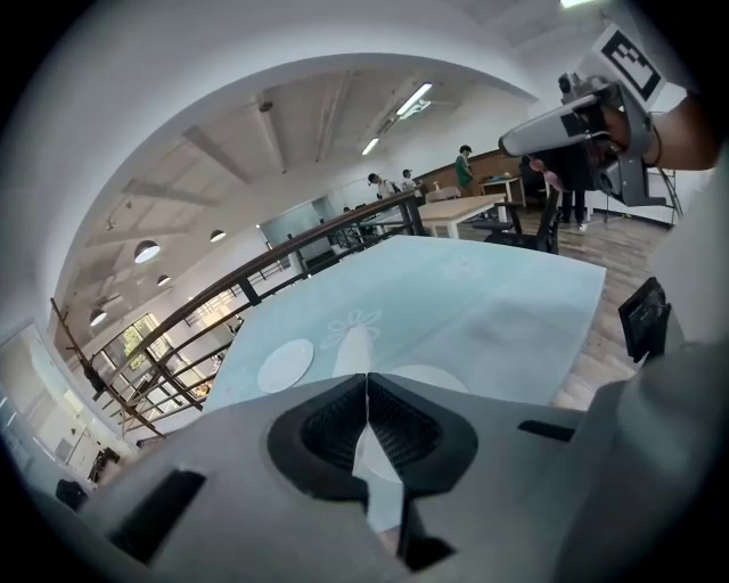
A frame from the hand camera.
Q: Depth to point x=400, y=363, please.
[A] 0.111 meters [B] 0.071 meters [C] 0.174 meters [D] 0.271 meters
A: [D]
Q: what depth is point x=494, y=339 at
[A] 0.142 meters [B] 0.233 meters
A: [B]
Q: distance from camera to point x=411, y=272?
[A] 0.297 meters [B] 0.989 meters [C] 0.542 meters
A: [C]
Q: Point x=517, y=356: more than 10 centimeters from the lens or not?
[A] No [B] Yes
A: [B]
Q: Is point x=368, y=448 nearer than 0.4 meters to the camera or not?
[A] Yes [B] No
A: [A]
